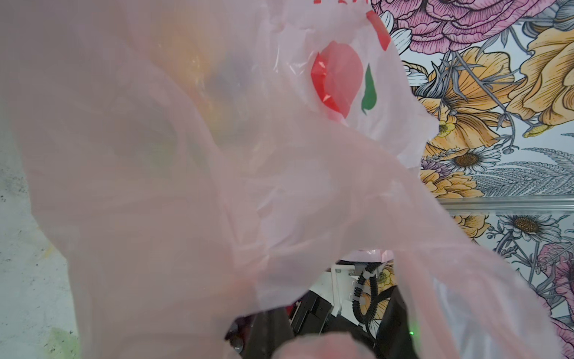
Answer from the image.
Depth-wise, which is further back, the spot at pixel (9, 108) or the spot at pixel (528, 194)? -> spot at pixel (528, 194)
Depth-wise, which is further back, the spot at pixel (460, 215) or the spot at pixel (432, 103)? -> spot at pixel (460, 215)
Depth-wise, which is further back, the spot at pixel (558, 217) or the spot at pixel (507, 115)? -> spot at pixel (558, 217)
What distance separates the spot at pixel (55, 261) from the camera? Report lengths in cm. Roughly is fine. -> 19
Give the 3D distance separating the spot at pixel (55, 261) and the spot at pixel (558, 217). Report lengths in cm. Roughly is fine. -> 110
